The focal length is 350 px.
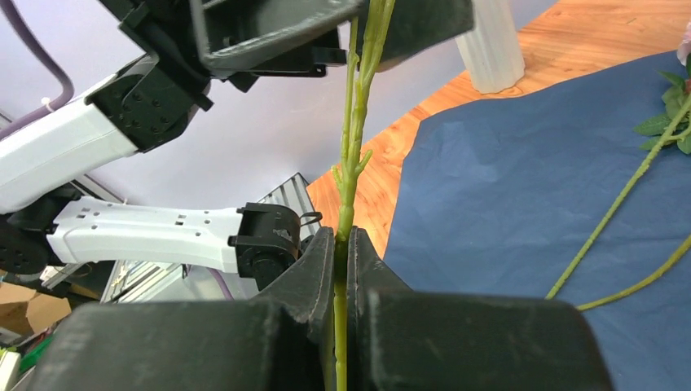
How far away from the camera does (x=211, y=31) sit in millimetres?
150

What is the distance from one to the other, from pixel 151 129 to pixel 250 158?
42.0 cm

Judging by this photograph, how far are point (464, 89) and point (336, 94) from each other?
0.760ft

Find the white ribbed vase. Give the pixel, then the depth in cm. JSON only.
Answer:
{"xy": [491, 49], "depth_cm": 51.1}

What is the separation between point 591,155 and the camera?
38.9cm

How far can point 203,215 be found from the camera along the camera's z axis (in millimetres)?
394

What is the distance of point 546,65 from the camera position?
1.761 feet

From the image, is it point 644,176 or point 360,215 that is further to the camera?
point 360,215

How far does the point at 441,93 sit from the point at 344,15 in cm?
57.2

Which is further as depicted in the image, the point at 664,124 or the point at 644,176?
the point at 664,124

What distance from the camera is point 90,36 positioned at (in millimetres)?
537

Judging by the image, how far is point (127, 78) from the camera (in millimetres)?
255

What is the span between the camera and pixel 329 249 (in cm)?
11.4

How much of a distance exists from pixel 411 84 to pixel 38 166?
575 mm

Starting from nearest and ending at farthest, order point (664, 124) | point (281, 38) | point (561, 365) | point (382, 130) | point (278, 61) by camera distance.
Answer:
point (561, 365) → point (281, 38) → point (278, 61) → point (664, 124) → point (382, 130)

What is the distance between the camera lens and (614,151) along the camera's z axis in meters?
0.38

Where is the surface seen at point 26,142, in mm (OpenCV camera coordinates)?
(-265, -43, 291)

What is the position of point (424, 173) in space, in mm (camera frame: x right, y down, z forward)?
(117, -29, 497)
